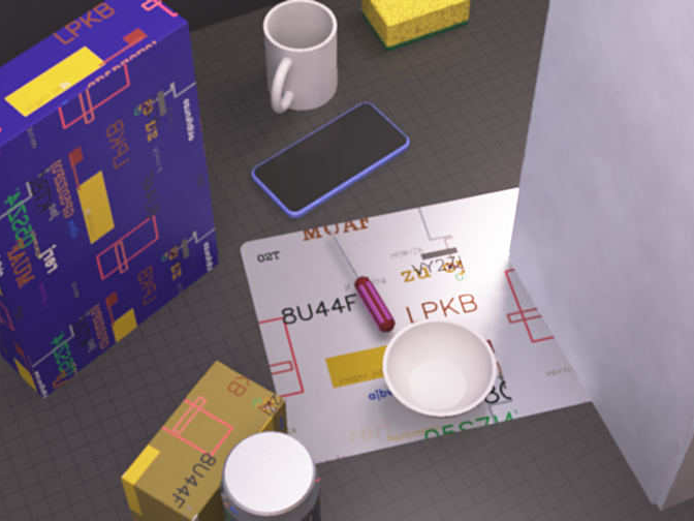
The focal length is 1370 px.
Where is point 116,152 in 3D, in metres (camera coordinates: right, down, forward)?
(-0.170, -0.080, 1.013)

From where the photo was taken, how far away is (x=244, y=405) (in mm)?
1050

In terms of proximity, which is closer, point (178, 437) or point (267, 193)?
point (178, 437)

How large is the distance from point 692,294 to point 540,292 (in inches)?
10.95

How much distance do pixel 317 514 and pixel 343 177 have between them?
391 millimetres

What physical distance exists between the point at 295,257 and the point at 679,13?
1.664 feet

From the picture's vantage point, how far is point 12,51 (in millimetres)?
1419

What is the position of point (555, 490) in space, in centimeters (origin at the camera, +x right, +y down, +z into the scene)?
(16.8, 18.5, 109.7)

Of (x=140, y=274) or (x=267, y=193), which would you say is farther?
(x=267, y=193)

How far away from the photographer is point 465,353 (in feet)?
3.793

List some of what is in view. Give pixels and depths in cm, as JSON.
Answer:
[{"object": "bowl", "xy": [439, 368], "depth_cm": 115.8}, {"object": "jar", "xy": [271, 480], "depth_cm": 94.8}, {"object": "mug", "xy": [304, 67], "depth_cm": 128.4}, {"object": "screwdriver", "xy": [370, 296], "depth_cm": 118.8}]

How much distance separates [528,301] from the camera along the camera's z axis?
1203mm

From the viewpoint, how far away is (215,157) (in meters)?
1.298

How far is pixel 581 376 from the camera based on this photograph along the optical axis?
3.767 ft

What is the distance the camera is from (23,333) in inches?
41.95

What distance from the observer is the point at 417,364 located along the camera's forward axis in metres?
1.160

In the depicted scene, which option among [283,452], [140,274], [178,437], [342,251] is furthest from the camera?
[342,251]

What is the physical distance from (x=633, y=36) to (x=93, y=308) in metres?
0.496
